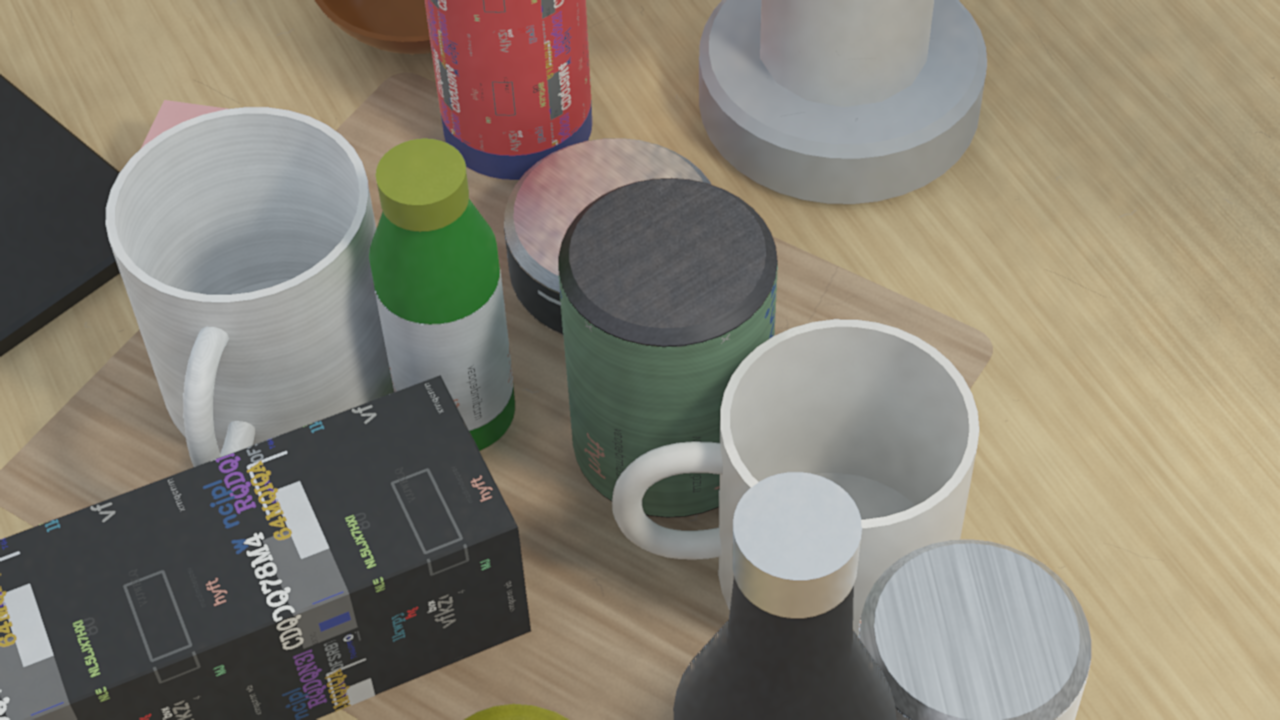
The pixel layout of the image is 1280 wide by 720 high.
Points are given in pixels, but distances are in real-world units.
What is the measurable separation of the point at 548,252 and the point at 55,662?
24.7cm

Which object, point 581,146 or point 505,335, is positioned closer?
point 505,335

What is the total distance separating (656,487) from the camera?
74.4cm

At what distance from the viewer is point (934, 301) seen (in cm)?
82.3

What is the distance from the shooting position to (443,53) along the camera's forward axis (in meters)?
0.826

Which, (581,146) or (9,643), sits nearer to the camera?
(9,643)

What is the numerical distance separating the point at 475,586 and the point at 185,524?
0.320 ft

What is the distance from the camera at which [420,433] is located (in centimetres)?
70.4

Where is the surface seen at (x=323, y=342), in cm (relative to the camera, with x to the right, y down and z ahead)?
(-11.2, -0.6, 73.7)

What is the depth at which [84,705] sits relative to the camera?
25.53 inches

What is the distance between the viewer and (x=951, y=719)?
576 millimetres

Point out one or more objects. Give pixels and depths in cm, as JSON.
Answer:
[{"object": "can", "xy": [660, 326], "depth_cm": 67.7}, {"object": "bottle", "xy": [441, 286], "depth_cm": 70.7}]

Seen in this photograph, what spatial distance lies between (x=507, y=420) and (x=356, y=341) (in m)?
0.068

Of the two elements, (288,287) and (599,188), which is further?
(599,188)

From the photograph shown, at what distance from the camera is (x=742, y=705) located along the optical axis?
526 mm

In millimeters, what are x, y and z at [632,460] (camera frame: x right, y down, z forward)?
(-3, 35, 734)

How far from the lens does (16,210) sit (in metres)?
0.848

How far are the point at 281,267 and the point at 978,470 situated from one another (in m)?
0.284
